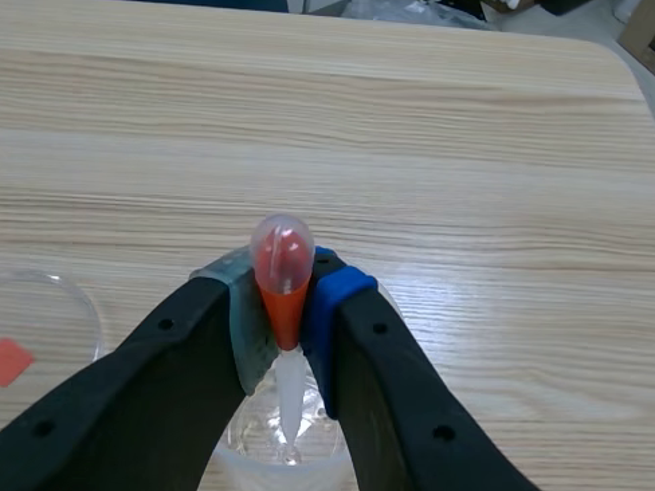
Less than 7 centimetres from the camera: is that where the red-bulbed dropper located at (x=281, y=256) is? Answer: no
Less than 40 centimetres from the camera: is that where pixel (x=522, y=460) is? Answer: yes
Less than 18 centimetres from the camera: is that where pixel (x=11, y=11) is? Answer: no
